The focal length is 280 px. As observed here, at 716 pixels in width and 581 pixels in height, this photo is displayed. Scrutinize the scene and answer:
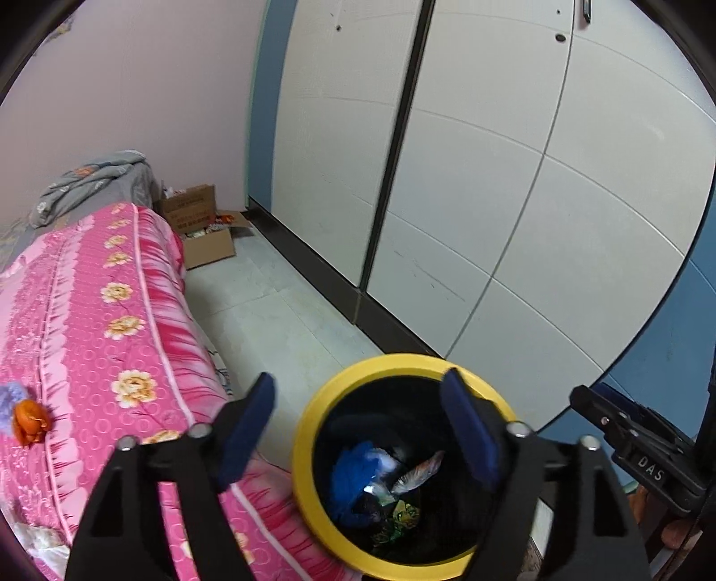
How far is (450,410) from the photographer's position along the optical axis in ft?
0.328

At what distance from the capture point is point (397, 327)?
921mm

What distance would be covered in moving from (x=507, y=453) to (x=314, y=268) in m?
1.183

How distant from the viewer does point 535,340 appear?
1.792 feet

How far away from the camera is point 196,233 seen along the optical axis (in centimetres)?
122.5

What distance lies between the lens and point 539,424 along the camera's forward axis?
58.0cm

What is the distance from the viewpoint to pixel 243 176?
4.825ft

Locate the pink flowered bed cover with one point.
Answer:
(112, 313)

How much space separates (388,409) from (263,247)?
1.319 meters

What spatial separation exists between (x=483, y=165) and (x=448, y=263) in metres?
0.269

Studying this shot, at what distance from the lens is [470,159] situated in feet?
1.722

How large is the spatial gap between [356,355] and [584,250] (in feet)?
2.698

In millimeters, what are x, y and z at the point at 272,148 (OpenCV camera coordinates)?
(-418, -765, 1143)

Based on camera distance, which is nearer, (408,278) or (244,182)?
(408,278)

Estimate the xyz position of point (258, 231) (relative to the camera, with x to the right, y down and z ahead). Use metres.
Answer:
(-0.618, -0.455, 1.593)

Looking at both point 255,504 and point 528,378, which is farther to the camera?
point 528,378

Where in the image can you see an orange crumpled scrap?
[30,423]

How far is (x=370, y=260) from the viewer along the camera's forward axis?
91.2 cm

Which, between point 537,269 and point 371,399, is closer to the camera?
point 371,399

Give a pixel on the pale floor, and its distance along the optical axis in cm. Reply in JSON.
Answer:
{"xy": [278, 286], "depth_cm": 123.8}
